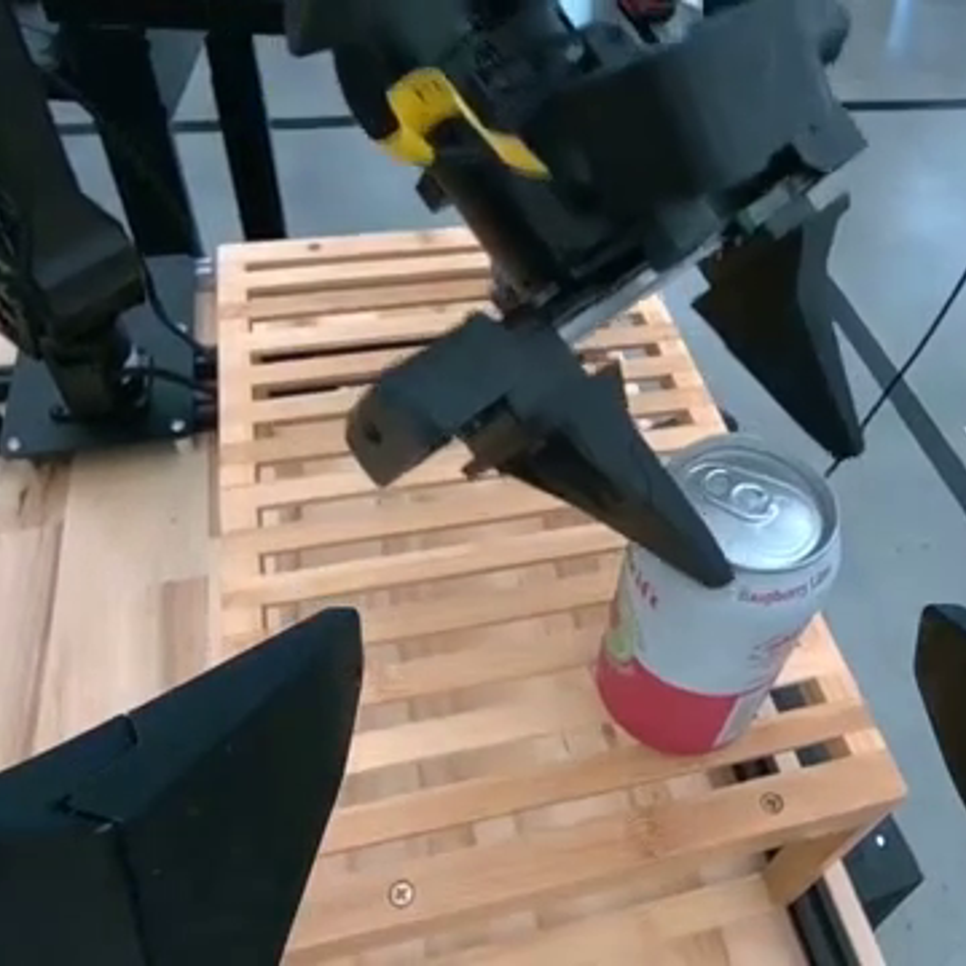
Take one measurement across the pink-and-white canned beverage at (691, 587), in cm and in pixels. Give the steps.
Physical size ≈ 6.3 cm
Opposite edges: (624, 555), (798, 639)
Apparent size = √((798 − 624)² + (639 − 555)²) = 193 px
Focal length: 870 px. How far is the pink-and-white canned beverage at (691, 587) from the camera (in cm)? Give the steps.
Distance from the camera = focal length × physical size / apparent size = 870 × 6.3 / 193 = 28.4 cm
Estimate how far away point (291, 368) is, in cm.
45.7
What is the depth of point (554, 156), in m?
0.221
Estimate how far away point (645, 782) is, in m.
0.333
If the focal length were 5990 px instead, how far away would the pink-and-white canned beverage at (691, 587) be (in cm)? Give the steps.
Distance from the camera = focal length × physical size / apparent size = 5990 × 6.3 / 193 = 195.5 cm
